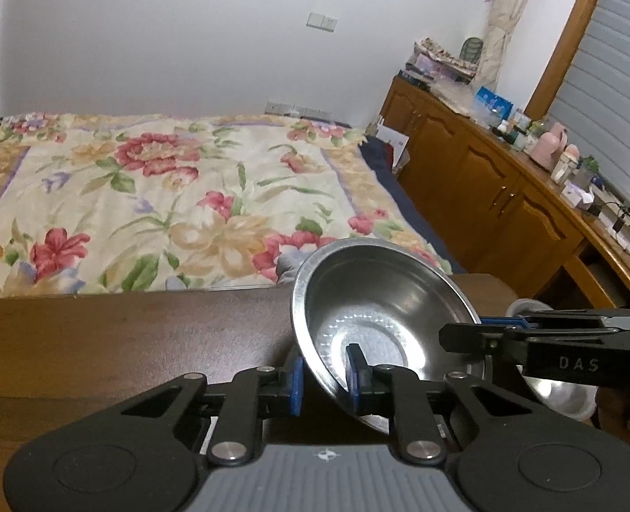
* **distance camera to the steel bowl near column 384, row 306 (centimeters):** 22.2
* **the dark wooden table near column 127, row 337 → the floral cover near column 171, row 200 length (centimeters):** 60.5
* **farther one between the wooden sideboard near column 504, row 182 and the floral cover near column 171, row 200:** wooden sideboard
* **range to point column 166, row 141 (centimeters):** 92.2
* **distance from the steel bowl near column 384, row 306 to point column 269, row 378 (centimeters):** 13.4
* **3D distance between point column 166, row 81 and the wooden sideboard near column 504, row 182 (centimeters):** 184.3
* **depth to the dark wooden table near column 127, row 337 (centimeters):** 18.5
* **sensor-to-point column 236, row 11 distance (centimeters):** 141.0
